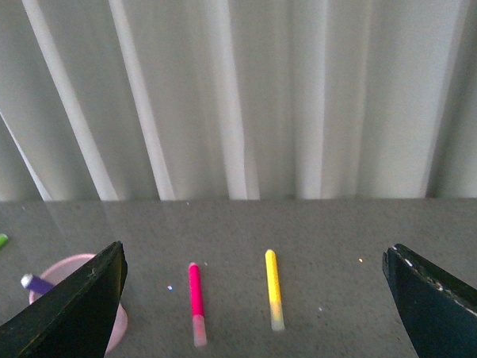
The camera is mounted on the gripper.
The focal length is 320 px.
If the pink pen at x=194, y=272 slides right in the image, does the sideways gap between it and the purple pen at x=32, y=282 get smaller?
no

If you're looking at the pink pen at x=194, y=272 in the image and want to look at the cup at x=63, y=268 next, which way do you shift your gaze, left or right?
left

